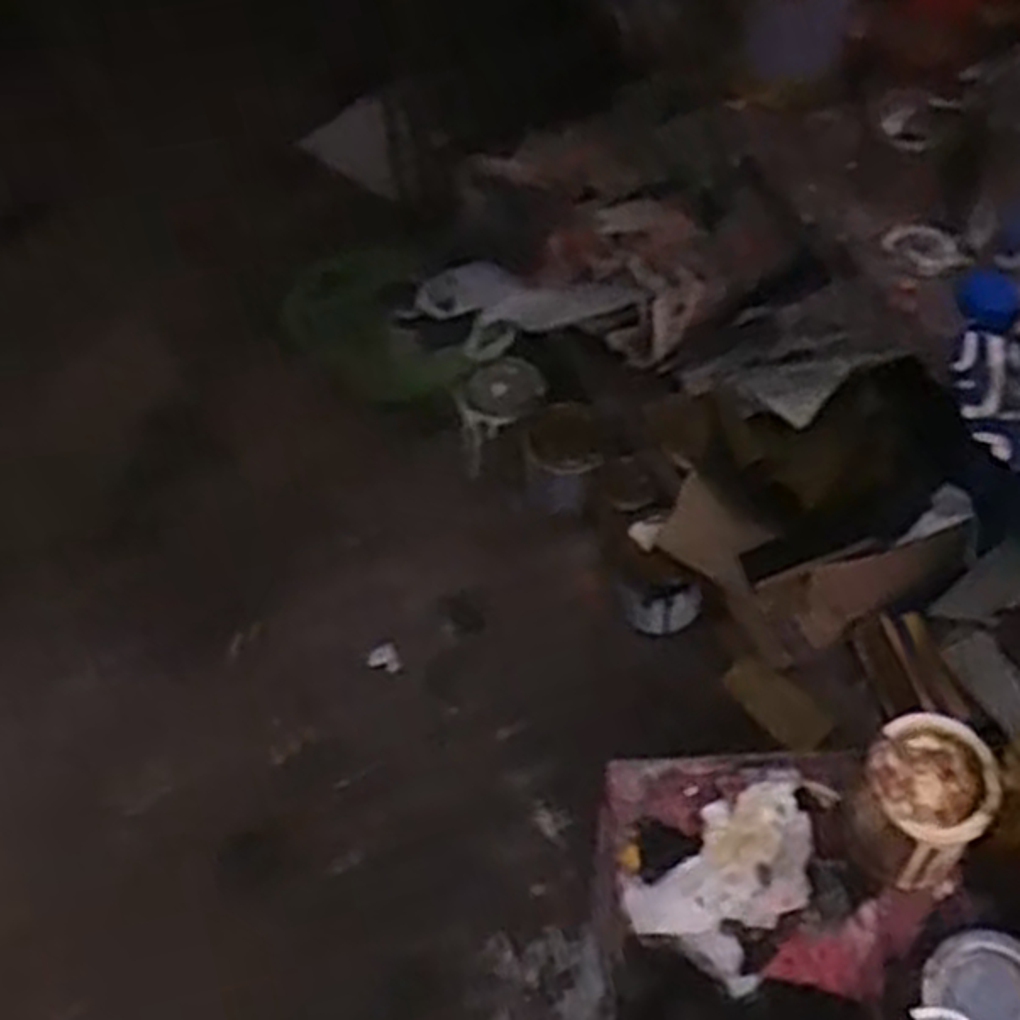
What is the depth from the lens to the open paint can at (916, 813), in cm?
76.2
